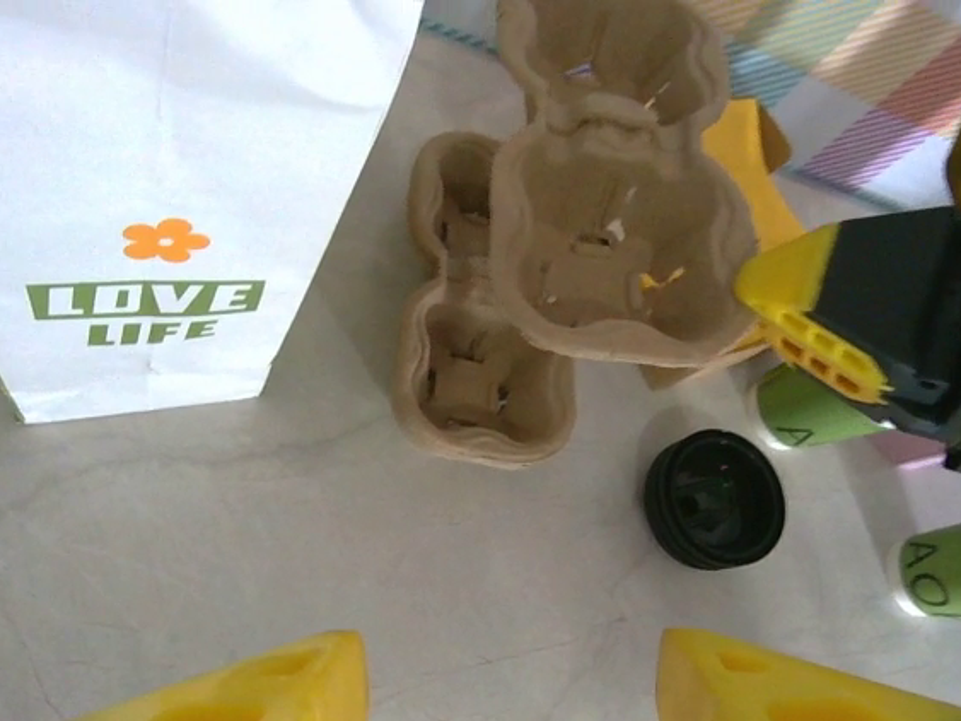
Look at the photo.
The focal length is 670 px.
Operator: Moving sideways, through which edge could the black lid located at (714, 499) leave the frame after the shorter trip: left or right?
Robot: Right
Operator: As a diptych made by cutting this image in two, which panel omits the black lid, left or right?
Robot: Left
